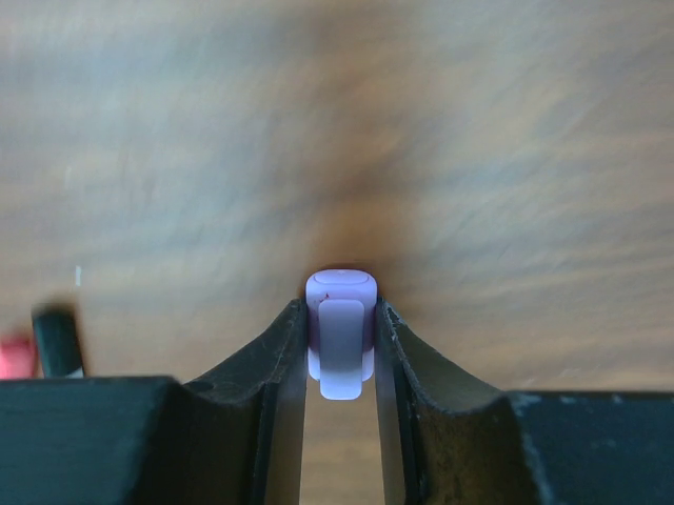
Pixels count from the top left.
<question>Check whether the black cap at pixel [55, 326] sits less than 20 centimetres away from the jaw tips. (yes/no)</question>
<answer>Yes.</answer>
